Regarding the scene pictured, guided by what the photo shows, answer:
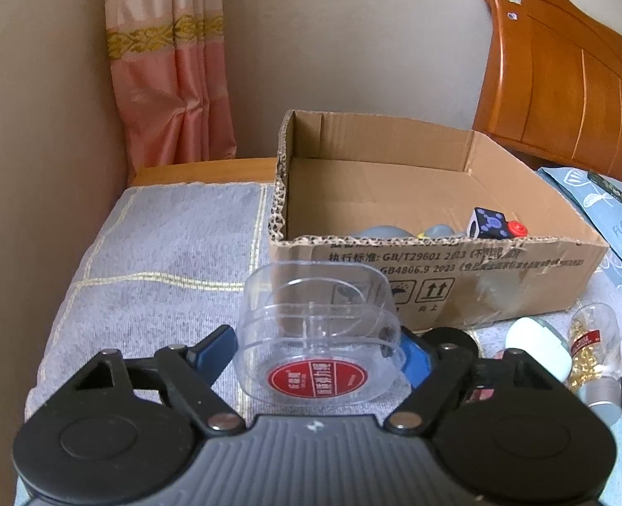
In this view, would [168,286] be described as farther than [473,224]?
No

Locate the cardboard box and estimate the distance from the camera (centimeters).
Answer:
(439,268), 15.0 centimeters

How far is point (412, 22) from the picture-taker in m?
0.648

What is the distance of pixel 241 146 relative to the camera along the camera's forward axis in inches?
34.87

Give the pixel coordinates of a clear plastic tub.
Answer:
(318,335)

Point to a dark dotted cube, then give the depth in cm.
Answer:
[486,223], 21.8 cm

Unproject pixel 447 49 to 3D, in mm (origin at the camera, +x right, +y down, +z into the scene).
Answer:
(395, -594, 691)

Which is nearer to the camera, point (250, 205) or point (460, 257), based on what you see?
point (460, 257)

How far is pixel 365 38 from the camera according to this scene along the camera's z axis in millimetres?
688

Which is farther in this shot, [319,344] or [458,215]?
[458,215]

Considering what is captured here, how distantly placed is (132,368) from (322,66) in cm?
86.5

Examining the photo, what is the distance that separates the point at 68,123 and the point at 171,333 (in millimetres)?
461

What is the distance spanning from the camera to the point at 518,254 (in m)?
0.148

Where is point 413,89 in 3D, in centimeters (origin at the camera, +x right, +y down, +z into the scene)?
(30.0, -48.1, 78.3)

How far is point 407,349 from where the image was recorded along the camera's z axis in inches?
4.48

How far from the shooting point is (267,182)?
13.13 inches

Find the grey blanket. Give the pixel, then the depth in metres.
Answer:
[165, 252], 0.230 metres

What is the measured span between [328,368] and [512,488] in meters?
0.082

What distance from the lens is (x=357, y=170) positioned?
0.343 metres

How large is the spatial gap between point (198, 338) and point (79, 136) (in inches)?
19.10

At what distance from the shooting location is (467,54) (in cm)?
69.3
